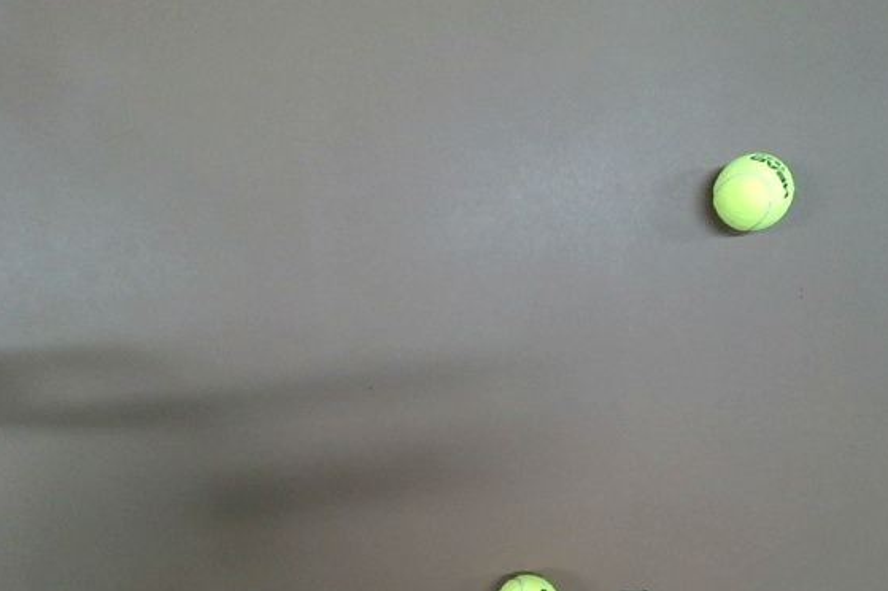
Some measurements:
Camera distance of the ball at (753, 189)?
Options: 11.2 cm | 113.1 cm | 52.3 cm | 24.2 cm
52.3 cm
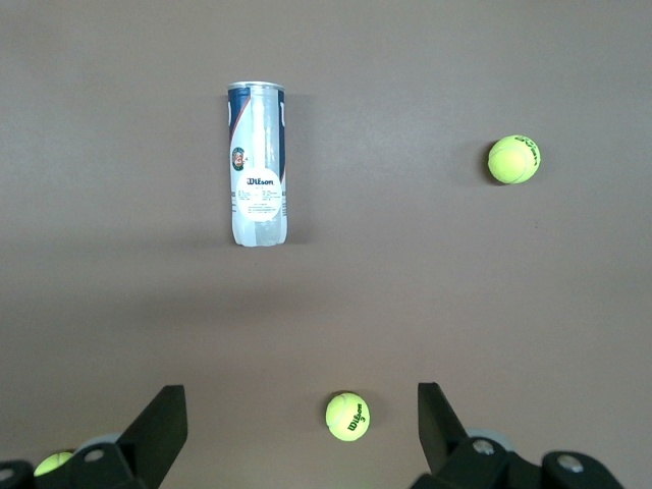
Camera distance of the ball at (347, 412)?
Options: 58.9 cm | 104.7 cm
58.9 cm
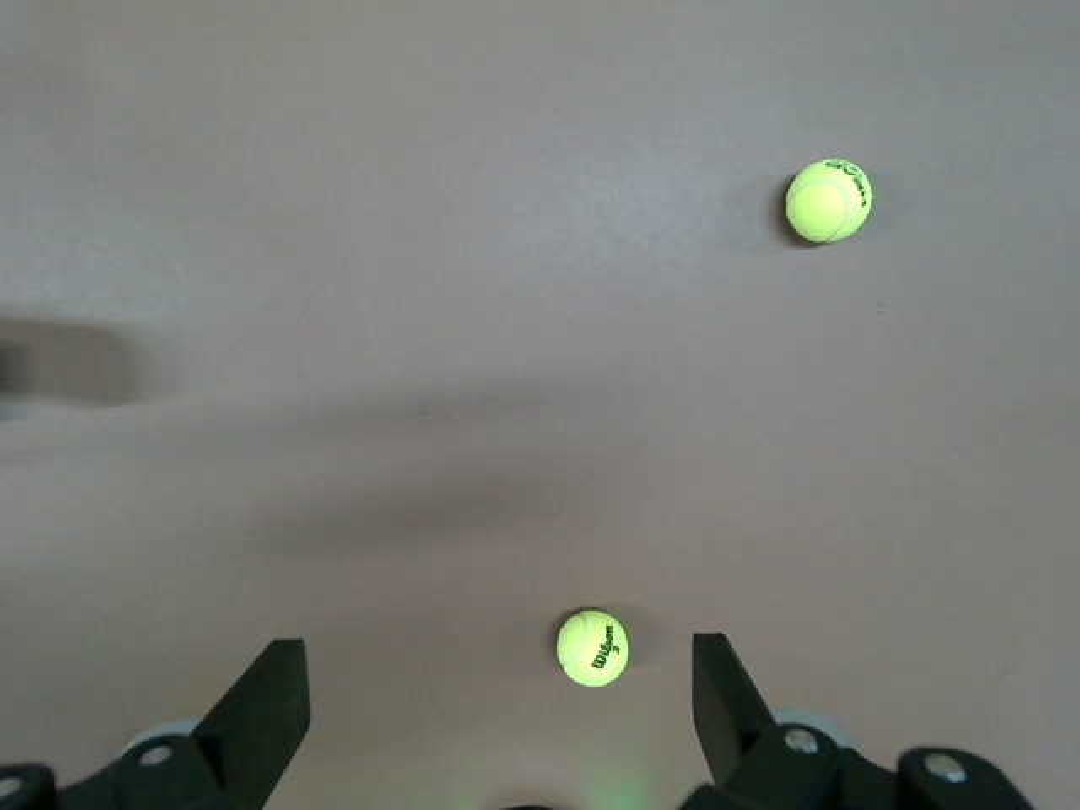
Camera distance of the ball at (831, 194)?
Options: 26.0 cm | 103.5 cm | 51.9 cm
51.9 cm
